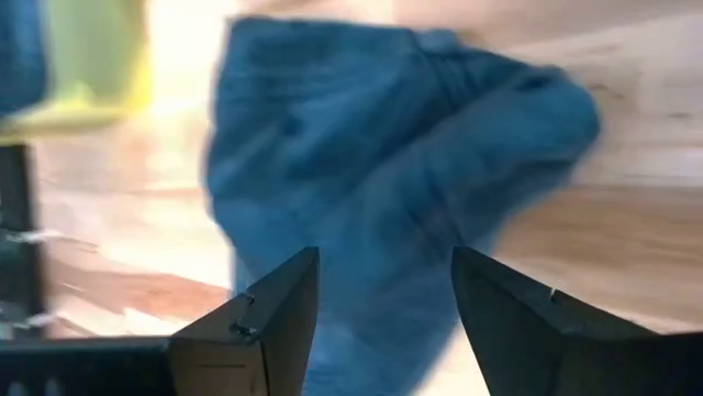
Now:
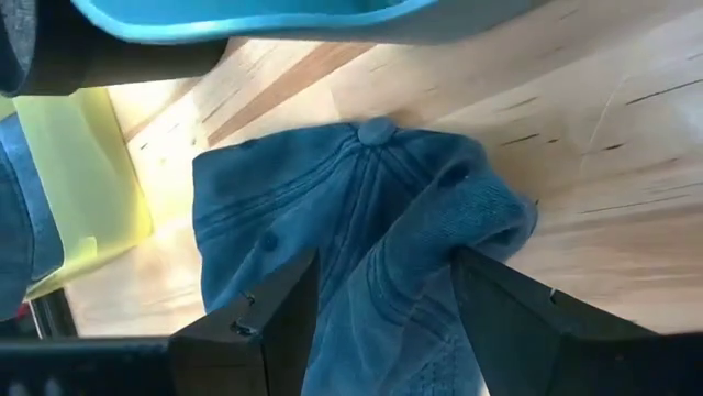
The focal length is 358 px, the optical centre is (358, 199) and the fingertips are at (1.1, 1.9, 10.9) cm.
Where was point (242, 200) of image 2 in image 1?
[273, 78]
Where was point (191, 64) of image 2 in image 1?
out of view
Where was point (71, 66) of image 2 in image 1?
out of view
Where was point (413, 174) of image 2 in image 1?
[464, 94]
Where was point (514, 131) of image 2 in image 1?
[582, 77]
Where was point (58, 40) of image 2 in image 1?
out of view
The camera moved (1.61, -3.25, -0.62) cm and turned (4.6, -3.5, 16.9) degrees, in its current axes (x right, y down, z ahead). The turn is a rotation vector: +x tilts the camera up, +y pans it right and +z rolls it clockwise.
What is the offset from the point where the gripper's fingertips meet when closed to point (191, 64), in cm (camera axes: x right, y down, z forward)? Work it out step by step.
Match in image 1: out of view, so can't triangulate
Depth ≈ 21.6 cm
Right of the camera = (x − centre x) × depth / focal length = (191 − 358) × 21.6 / 358 = -10.1 cm
Down from the camera = (y − centre y) × depth / focal length = (64 − 199) × 21.6 / 358 = -8.1 cm
Offset = (right, down, depth) − fingertips = (-10.1, -8.1, 21.6) − (1.1, 1.9, 10.9) = (-11.2, -10.0, 10.7) cm
Between the fingers? no
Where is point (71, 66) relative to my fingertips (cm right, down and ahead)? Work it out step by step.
Match in image 1: out of view, so can't triangulate
Depth ≈ 16.0 cm
Right of the camera ≈ -13.0 cm
Down from the camera ≈ -6.0 cm
Offset = (right, down, depth) − fingertips = (-13.0, -6.0, 16.0) − (1.1, 1.9, 10.9) = (-14.1, -7.9, 5.1) cm
Between the fingers? no
